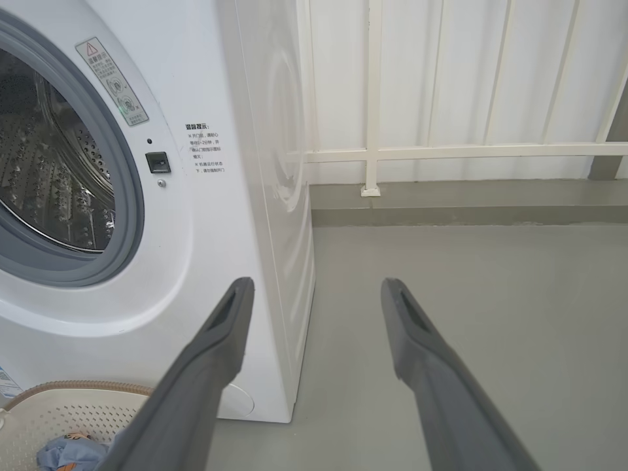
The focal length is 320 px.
1. Can you see whether the surface at <365, 409> or the white railing at <477, 151> is farther from the camera? Use a full sentence.
Of the surface at <365, 409> and the white railing at <477, 151>, the one farther from the camera is the white railing at <477, 151>.
2. Range to the surface at <318, 357> in inches? Use a full sentence.
The image puts the surface at <318, 357> at a depth of 25.5 in.
3. what is distance of the surface at <109, 318> to the camera
(in inches) Use a full sentence.
The surface at <109, 318> appears at a camera distance of 17.7 in.
4. Is the surface at <391, 161> at a shallower depth than the surface at <367, 344>? Reply YES or NO.
NO
